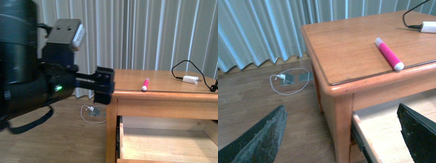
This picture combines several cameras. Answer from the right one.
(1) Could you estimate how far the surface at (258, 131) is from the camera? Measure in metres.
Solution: Roughly 0.069 m.
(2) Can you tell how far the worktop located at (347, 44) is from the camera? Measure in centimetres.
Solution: Roughly 36.7 cm.
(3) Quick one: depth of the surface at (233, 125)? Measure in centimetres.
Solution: Roughly 82.8 cm.
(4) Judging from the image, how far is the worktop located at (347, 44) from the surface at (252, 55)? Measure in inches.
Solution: Roughly 47.6 in.
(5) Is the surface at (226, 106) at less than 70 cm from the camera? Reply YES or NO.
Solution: NO.
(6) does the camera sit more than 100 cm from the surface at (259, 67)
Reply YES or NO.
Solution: YES.
